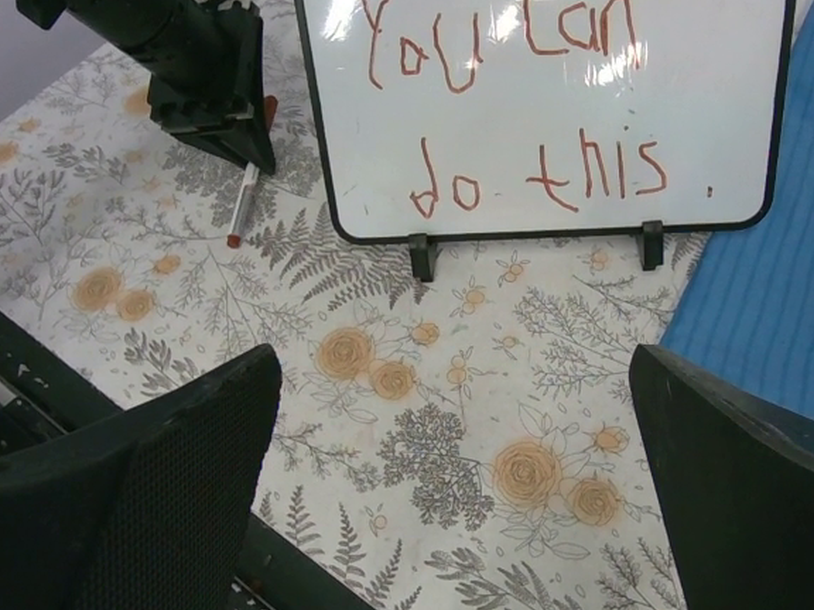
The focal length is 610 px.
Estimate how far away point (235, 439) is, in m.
0.12
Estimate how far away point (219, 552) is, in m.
0.11
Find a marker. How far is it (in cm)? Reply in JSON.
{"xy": [245, 201], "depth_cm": 49.1}
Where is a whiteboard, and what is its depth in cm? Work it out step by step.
Pixel: (577, 58)
Edges: (311, 91), (782, 91)
Size in pixels = 782 - 311 = 471 px
Real size ≈ 29.6 cm
Depth = focal length * real size / size in pixels = 610 * 29.6 / 471 = 38.3 cm
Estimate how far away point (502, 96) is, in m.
0.39
